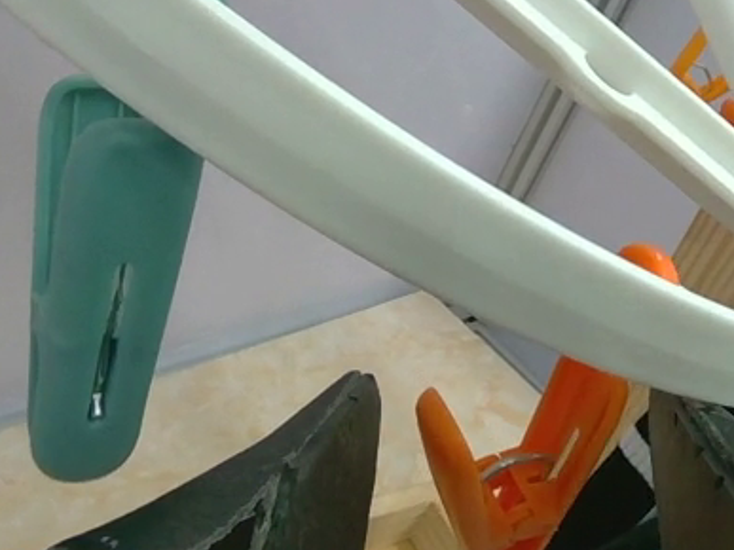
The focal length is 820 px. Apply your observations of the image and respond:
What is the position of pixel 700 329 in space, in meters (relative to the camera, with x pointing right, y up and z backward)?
(0.042, -0.007, -0.098)

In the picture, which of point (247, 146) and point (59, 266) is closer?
point (247, 146)

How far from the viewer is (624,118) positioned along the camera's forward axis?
15.3 centimetres

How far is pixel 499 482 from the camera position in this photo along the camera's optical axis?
0.146 m

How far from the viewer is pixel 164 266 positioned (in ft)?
0.409

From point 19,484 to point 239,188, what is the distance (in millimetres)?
242

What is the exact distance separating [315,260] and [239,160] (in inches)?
25.22

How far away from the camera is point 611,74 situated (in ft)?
0.505

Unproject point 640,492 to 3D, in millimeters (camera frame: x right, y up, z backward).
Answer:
(68, -54, -194)

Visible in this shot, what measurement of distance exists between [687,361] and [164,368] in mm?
608

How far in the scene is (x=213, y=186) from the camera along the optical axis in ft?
1.992

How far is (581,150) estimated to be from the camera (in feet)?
2.612

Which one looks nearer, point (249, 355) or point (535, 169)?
point (249, 355)

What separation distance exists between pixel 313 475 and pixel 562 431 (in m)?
0.052

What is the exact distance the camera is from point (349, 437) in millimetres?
125

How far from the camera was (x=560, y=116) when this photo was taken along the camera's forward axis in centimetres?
78.7

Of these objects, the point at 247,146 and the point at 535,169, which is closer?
the point at 247,146

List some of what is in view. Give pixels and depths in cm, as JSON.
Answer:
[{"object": "peg", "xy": [530, 467], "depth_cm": 14.2}]
